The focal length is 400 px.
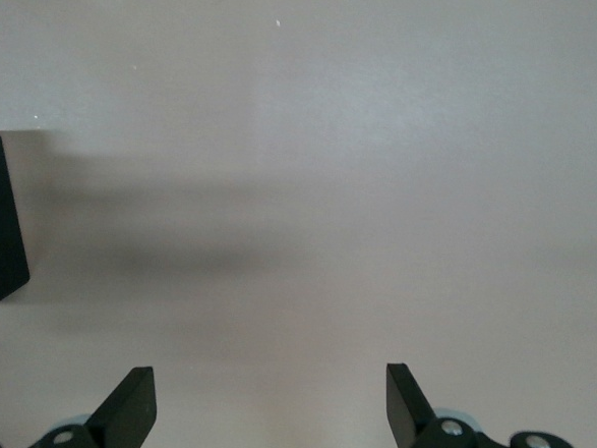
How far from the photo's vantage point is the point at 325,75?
52.0cm

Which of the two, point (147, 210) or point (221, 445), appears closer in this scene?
point (147, 210)

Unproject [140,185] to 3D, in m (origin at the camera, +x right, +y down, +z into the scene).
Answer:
(-0.223, -0.054, 0.555)

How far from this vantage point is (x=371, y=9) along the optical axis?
0.503 metres

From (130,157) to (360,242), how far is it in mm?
345

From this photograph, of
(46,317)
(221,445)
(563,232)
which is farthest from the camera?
(221,445)

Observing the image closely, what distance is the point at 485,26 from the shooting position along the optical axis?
0.504 m

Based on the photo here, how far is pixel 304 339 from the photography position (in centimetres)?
59.8

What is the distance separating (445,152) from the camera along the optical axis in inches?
21.15

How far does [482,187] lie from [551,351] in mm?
281

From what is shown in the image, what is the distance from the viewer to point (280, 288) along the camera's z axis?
582 millimetres

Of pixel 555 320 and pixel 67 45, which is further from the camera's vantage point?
pixel 555 320

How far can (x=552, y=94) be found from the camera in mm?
519

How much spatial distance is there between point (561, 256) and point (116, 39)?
0.685 metres

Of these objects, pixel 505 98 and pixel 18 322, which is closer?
pixel 505 98

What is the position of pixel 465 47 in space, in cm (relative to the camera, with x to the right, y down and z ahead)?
(21.6, -22.9, 51.0)

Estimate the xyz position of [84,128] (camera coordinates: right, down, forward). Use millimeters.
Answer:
(-295, -131, 540)

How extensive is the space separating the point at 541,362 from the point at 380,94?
0.473 m

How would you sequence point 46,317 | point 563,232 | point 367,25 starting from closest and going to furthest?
1. point 367,25
2. point 563,232
3. point 46,317

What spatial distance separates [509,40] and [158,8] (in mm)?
455

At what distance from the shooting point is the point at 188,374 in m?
0.613

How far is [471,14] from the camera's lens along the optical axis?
502 millimetres

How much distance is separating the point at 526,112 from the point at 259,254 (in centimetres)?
41.2
